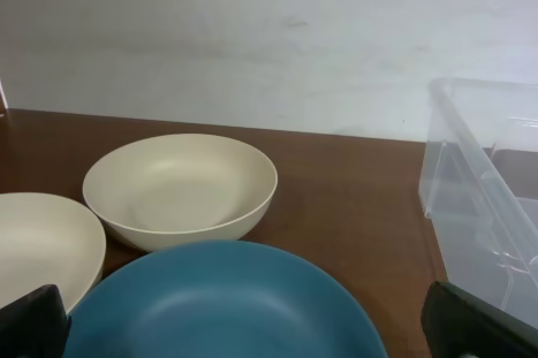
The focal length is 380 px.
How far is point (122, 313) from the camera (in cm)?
26.5
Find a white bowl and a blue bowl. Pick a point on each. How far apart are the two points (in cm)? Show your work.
White bowl: pixel (180, 189), depth ≈ 45.6 cm
Blue bowl: pixel (220, 309), depth ≈ 29.3 cm
Gap in the image plane ≈ 10.6 cm
Depth gap = 45.6 - 29.3 = 16.3 cm
Straight-line distance = √(gap in the image plane² + depth gap²) = √(10.6² + 16.3²) = 19.4 cm
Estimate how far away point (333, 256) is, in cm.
36.4
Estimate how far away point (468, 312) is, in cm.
7.8
